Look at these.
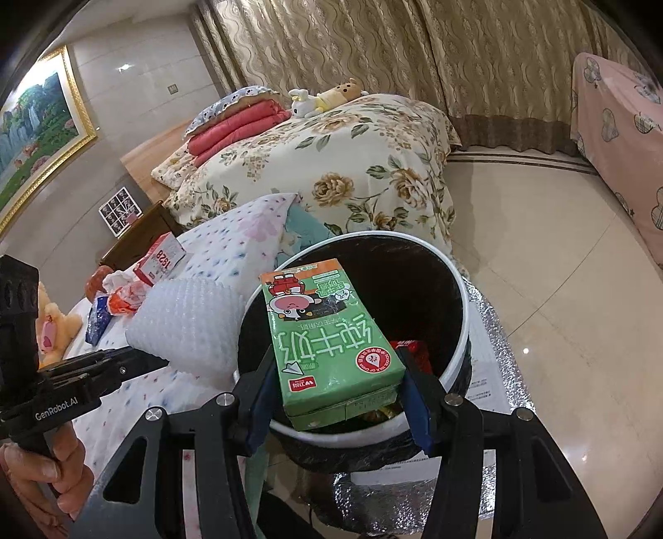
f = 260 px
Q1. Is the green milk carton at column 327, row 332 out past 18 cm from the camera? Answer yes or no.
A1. No

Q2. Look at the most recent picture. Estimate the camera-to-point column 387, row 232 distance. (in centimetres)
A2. 24.4

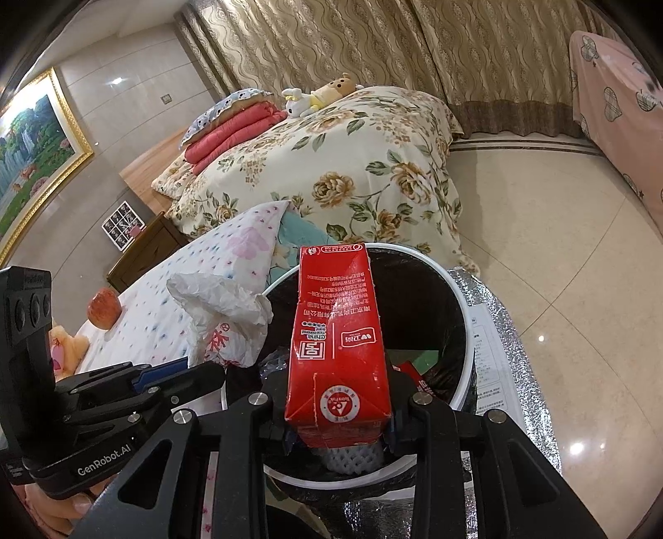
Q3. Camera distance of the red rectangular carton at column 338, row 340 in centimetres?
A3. 8.4

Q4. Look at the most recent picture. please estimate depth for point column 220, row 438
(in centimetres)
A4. 6.4

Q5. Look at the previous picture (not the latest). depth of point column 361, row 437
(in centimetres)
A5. 12.7

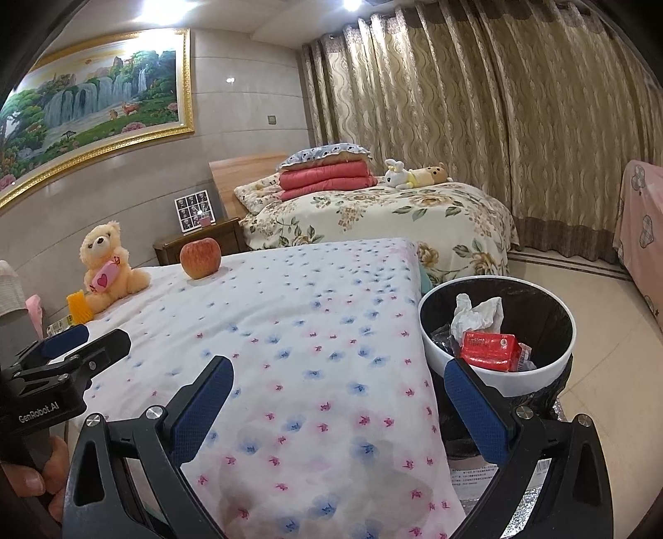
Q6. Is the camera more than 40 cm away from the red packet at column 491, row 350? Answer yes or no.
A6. No

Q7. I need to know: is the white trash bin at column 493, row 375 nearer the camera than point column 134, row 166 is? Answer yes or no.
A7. Yes

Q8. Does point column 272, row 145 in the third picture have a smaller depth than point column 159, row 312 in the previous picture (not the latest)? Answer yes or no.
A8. No

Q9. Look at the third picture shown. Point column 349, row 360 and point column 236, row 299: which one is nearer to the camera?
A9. point column 349, row 360

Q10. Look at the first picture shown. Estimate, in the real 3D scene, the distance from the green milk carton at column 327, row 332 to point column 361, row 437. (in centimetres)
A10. 7.2

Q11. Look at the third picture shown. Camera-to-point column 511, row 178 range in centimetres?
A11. 143.0

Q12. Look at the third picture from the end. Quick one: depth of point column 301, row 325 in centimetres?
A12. 11.2

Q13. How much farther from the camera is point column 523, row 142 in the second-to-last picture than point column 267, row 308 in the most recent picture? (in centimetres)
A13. 78.1

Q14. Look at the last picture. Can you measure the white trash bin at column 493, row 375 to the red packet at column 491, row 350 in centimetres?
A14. 2.1

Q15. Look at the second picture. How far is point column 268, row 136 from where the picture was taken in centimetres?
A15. 95.7

